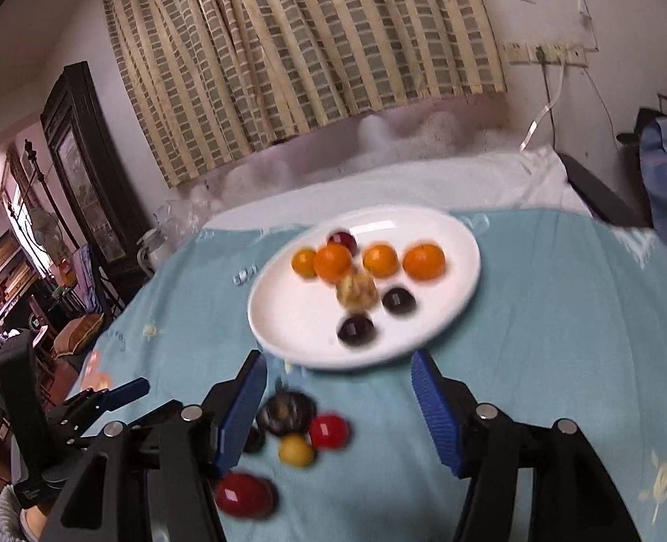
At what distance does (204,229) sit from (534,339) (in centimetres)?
73.8

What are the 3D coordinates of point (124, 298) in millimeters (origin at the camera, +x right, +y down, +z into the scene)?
(-1441, 178, 1642)

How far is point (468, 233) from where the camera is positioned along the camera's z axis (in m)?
0.285

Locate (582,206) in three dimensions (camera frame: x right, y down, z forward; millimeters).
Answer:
(315, -86, 265)

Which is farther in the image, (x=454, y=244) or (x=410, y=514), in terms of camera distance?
(x=454, y=244)

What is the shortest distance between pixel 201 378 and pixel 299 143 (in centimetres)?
98.5

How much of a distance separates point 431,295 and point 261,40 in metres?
0.900

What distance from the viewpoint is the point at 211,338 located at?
0.347 metres

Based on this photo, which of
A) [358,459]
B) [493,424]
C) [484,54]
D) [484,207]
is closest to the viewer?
[493,424]

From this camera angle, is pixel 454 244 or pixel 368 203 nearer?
pixel 454 244

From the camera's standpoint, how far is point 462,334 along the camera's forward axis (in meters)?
0.228

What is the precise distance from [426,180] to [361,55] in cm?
55.9

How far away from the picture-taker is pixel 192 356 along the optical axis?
1.093 feet

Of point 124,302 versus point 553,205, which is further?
point 124,302

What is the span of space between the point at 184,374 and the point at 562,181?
1.877 ft

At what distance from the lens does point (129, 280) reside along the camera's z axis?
58.91 inches

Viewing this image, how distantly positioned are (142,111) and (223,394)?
1.475 meters

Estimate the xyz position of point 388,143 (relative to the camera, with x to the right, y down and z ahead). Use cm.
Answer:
(19.9, -46.8, 98.5)

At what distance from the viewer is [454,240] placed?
0.302 meters

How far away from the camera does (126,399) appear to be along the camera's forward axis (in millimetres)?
211

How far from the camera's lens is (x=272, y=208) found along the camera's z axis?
65.4 centimetres

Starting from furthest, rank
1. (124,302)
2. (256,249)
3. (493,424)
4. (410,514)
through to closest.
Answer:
(124,302) > (256,249) > (410,514) > (493,424)

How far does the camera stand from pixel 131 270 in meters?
1.427
